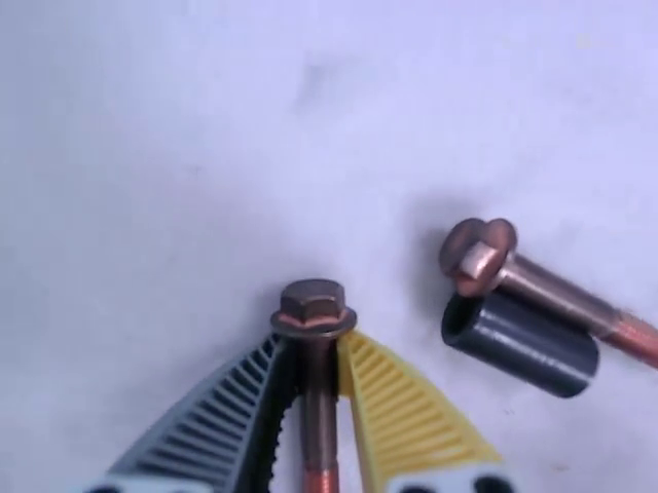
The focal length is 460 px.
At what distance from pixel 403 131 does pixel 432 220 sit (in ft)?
0.08

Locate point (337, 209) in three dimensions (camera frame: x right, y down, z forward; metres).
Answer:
(0.002, -0.010, 0.119)

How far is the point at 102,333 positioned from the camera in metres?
0.12

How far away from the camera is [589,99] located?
121 mm

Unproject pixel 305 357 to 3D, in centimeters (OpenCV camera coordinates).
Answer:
(-0.6, 2.7, 11.2)

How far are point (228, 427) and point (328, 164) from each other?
0.215 ft

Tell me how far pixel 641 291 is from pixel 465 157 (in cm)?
6.2

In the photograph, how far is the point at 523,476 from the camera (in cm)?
13.1

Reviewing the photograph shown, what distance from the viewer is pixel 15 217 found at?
0.372 feet

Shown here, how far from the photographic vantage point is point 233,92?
4.49 inches

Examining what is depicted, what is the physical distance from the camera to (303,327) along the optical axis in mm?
110

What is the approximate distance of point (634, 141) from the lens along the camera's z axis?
12.3 centimetres

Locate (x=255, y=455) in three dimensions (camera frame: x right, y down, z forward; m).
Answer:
(-0.014, 0.038, 0.084)

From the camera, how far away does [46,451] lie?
12.1cm

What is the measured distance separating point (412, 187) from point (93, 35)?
0.280 ft

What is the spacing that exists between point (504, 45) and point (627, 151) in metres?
0.04

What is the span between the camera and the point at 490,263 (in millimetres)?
109
